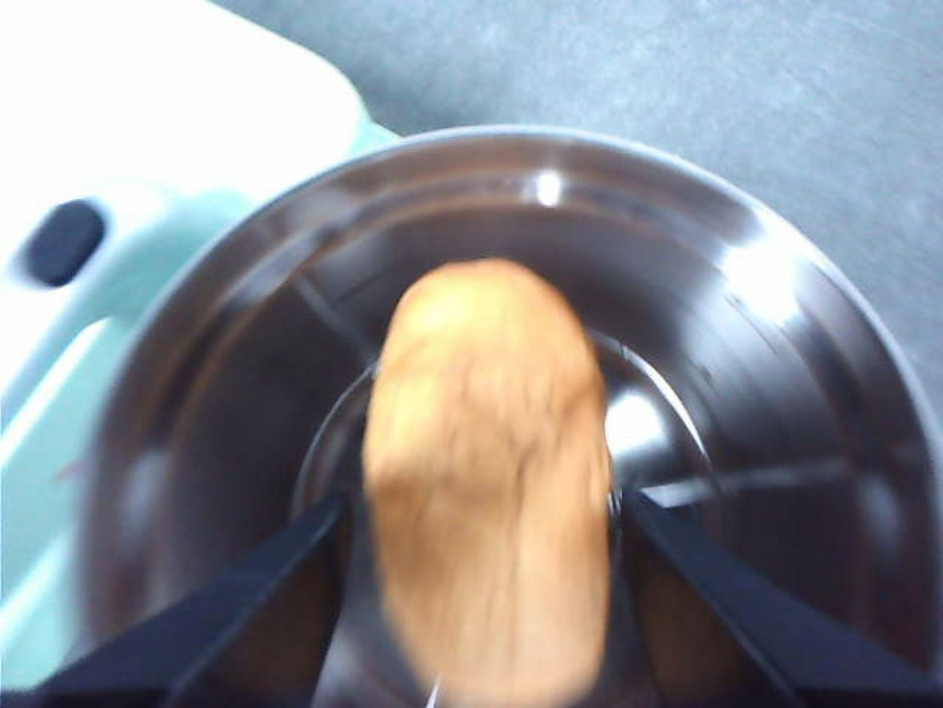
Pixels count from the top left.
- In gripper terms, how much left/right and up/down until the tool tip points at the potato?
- right: 0.0 inches / up: 0.3 inches
